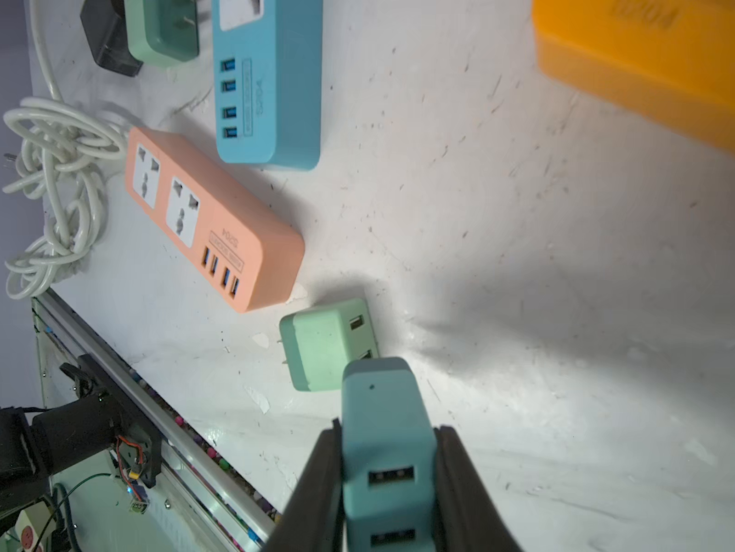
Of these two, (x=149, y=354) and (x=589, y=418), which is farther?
(x=149, y=354)

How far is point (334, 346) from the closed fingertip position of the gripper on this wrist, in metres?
0.067

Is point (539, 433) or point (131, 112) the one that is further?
point (131, 112)

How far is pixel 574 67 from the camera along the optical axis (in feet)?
0.301

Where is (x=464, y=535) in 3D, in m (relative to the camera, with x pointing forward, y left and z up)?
(0.061, -0.019, -0.048)

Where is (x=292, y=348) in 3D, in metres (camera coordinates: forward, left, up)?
(0.172, 0.040, -0.036)

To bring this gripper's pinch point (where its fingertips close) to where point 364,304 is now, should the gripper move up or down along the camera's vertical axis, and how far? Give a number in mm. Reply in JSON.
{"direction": "up", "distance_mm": 35}

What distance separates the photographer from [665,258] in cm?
10.0

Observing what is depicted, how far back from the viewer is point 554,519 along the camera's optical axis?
13.3cm

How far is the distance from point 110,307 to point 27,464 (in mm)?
149

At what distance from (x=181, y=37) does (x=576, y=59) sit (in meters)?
0.245

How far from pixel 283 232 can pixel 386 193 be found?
0.069 metres

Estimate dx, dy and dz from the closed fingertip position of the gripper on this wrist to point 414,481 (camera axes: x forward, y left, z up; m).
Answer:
(-0.017, -0.005, 0.000)

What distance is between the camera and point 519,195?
0.403 feet

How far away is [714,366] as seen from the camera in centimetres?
9.7

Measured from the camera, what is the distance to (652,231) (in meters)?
0.101

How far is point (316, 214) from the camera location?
185 millimetres

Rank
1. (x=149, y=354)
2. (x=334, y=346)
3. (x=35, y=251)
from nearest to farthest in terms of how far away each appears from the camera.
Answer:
(x=334, y=346) → (x=149, y=354) → (x=35, y=251)

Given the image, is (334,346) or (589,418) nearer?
(589,418)

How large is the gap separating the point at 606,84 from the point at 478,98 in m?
0.047

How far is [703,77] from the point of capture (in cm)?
6.9

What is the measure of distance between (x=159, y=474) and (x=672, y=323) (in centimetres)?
46.9

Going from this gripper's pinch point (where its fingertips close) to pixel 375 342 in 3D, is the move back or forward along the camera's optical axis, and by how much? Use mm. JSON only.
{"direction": "forward", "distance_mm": 77}

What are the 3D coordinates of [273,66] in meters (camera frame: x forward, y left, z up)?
(0.146, 0.044, 0.092)

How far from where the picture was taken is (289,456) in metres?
0.233

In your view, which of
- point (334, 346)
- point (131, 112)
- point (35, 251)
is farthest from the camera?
point (35, 251)

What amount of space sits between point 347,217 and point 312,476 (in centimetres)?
12.2
